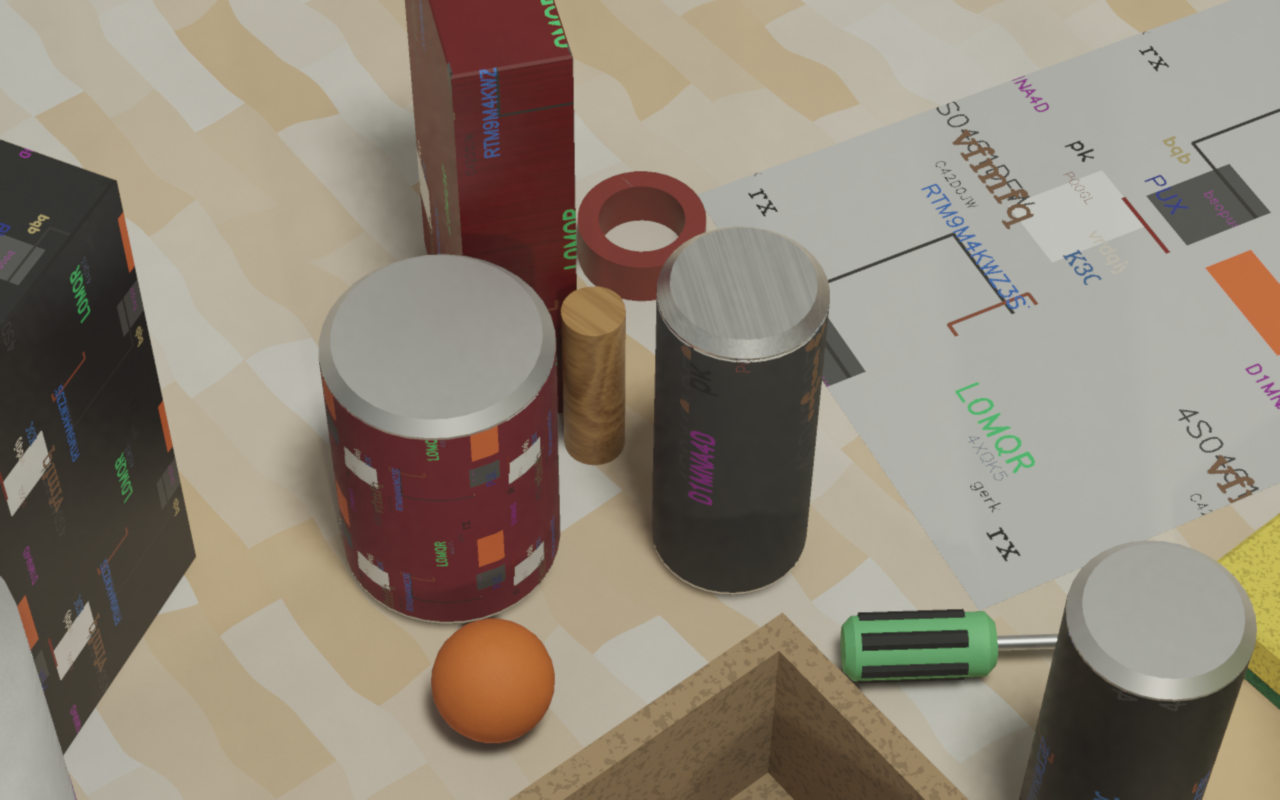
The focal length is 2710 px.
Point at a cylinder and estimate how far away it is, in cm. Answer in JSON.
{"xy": [594, 374], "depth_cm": 90.9}
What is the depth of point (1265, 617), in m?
0.880
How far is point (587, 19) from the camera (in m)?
1.086
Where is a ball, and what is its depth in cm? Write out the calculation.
Pixel: (493, 680)
Edge pixels: (493, 618), (493, 742)
Size in the image = 742 - 618 = 124 px
Physical size ≈ 3.9 cm
Distance from the camera = focal length × physical size / size in the image = 2710 × 3.9 / 124 = 85.2 cm
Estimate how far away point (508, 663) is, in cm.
85.3
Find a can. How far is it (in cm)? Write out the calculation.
Pixel: (736, 406)
Edge pixels: (654, 408), (818, 412)
Size in the image = √((818 - 654)² + (412 - 408)²) = 164 px
Physical size ≈ 5.2 cm
Distance from the camera = focal length × physical size / size in the image = 2710 × 5.2 / 164 = 85.9 cm
